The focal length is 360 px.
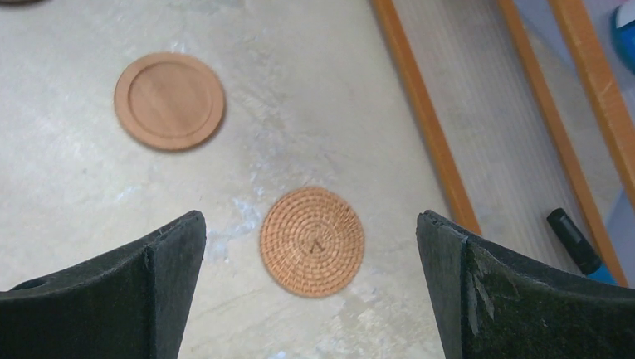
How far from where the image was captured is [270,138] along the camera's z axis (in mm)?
338

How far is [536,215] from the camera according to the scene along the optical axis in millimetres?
413

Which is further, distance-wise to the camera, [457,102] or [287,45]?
[457,102]

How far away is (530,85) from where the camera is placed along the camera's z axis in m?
0.44

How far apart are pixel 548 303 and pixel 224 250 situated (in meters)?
0.28

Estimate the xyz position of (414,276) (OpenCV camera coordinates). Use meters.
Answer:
(0.097, 0.097, 0.360)

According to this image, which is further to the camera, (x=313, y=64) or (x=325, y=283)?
(x=313, y=64)

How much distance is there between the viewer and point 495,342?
8.6 centimetres

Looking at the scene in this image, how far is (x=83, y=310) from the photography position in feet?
0.23

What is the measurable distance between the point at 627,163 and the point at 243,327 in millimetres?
314

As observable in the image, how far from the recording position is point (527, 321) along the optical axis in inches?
2.88

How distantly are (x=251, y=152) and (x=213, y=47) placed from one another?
10.5 centimetres

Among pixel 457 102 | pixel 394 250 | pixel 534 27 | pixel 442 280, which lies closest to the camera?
pixel 442 280

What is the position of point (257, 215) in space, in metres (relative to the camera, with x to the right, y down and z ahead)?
(-0.054, 0.033, 0.323)

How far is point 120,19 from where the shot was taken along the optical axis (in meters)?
0.31

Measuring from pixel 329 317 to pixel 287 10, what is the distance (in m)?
0.30

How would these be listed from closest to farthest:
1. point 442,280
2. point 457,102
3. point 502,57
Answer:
point 442,280
point 457,102
point 502,57

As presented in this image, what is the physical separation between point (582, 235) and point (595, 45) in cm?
22.3

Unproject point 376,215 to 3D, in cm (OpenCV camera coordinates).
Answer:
(5.8, 3.6, 35.8)

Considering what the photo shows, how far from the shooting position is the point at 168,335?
11.1 centimetres

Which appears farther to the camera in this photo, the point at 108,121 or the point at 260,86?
the point at 260,86

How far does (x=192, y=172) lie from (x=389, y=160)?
0.19 metres

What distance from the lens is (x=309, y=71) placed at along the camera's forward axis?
1.187 feet
